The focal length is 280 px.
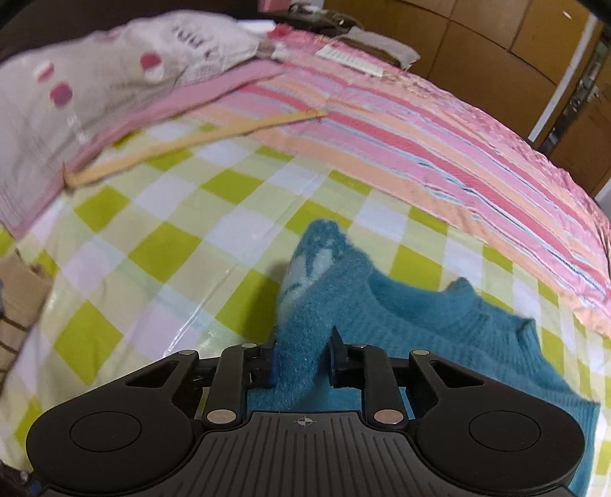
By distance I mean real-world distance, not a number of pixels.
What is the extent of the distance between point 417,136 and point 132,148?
0.486 meters

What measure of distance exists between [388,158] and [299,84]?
11.42 inches

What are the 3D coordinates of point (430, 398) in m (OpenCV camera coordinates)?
(0.032, 0.035, 0.064)

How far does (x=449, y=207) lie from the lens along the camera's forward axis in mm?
362

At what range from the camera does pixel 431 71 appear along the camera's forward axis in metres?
1.439

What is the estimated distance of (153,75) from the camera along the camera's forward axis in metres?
0.330

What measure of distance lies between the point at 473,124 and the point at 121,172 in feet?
2.615

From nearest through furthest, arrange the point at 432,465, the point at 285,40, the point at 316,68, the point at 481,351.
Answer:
the point at 432,465 → the point at 481,351 → the point at 316,68 → the point at 285,40

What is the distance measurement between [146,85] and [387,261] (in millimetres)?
431

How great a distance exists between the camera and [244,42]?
45.2cm

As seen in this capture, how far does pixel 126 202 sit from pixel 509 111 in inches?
84.20

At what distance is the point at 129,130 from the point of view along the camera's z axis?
0.325 metres

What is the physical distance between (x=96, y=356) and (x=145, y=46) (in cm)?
46.6

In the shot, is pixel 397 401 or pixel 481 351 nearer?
pixel 397 401

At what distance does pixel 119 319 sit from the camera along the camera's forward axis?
194mm

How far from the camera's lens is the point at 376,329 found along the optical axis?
177 mm

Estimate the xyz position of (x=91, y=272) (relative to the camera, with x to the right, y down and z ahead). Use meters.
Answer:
(-0.200, 0.008, 0.210)

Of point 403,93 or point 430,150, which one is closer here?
point 430,150

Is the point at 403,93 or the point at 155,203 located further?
the point at 403,93

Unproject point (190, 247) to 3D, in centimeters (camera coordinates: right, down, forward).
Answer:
(-10.5, -1.4, 24.4)

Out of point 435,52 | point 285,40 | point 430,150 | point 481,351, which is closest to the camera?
point 481,351

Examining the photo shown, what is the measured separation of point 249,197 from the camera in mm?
295

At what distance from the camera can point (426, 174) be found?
404mm
